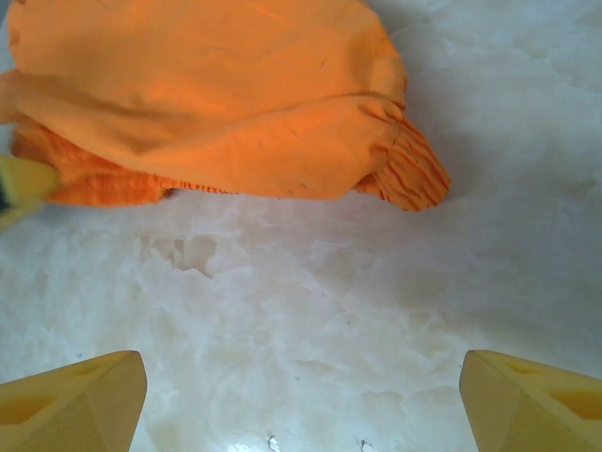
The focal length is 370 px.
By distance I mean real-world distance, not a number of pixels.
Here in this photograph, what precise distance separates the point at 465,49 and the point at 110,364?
0.723 ft

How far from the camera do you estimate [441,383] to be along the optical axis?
0.166 metres

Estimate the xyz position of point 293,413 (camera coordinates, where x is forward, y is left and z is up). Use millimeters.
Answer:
(193, 4, -96)

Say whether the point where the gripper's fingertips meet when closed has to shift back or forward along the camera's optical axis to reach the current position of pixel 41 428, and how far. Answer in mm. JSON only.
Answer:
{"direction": "back", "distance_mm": 34}

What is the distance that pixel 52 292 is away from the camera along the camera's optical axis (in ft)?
1.037

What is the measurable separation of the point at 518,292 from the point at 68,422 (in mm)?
168

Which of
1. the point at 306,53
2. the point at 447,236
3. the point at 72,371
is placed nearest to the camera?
the point at 72,371

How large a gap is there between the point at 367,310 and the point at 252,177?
0.292 ft

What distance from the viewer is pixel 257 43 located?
22.8 centimetres

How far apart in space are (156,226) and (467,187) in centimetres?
21.4

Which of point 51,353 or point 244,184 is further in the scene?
point 51,353

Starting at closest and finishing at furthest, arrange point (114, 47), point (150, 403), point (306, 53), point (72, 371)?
point (72, 371)
point (306, 53)
point (150, 403)
point (114, 47)

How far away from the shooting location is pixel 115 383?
0.263 ft

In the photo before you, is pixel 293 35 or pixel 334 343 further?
pixel 293 35

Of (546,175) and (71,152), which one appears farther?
(71,152)

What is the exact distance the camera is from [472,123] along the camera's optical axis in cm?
18.9

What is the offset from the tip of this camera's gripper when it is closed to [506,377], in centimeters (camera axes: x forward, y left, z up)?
(-1.8, -4.2, 0.5)

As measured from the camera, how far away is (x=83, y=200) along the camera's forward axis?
0.908 feet

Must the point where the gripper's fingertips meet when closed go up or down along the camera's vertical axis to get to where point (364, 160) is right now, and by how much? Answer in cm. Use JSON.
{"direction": "up", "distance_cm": 6.5}

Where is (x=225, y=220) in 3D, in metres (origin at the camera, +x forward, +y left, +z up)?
(0.248, 0.051, 0.006)

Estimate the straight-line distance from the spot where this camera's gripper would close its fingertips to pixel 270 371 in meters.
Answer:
0.121

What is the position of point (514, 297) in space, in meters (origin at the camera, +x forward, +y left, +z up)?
(0.162, -0.094, -0.029)

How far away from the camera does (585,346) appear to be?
0.480ft

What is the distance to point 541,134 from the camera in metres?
0.173

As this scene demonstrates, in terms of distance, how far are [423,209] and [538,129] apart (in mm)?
64

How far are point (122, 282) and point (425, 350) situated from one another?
0.221 metres

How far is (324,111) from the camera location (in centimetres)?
16.3
